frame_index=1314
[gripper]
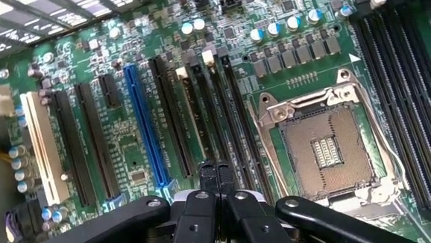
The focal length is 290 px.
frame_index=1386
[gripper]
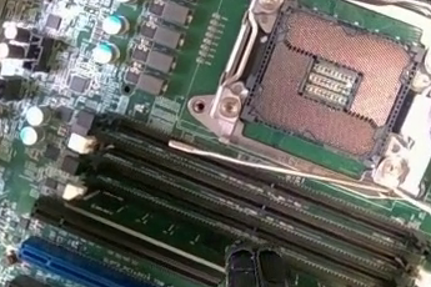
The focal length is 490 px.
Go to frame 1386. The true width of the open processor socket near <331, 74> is 61 mm.
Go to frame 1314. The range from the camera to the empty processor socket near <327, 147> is 201 mm.
